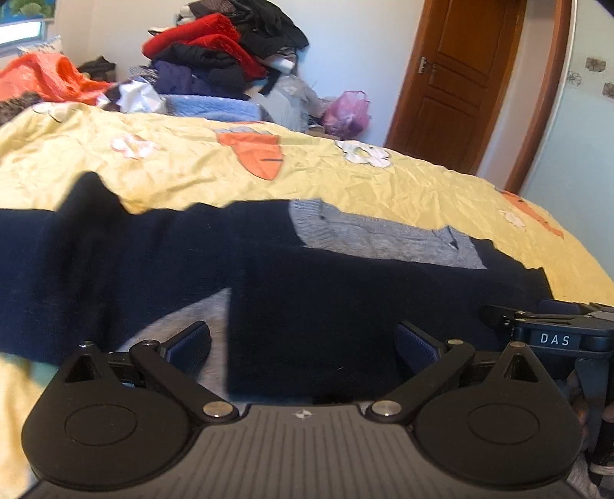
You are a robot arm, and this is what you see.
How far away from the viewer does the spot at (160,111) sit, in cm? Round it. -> 51 cm
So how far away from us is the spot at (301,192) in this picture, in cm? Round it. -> 29 cm
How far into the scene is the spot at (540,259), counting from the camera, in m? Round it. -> 0.31 m
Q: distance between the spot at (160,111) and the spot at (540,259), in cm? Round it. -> 75 cm
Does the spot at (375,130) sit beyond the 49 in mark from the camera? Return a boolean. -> True
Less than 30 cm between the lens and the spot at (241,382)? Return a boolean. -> True
